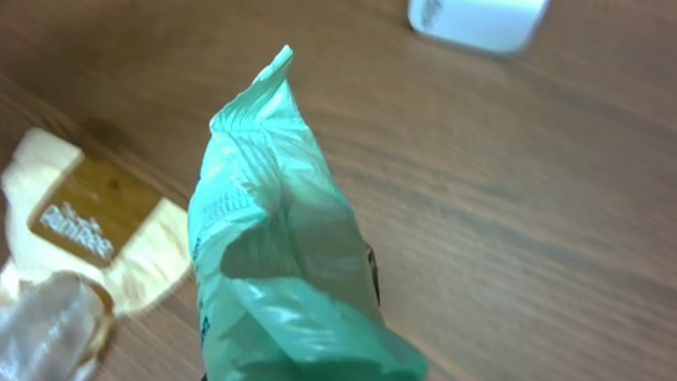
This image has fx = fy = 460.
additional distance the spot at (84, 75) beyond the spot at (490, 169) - 5.1 cm
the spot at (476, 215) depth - 32.9 cm
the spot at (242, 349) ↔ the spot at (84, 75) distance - 40.4 cm
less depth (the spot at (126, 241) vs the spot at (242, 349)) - the spot at (242, 349)
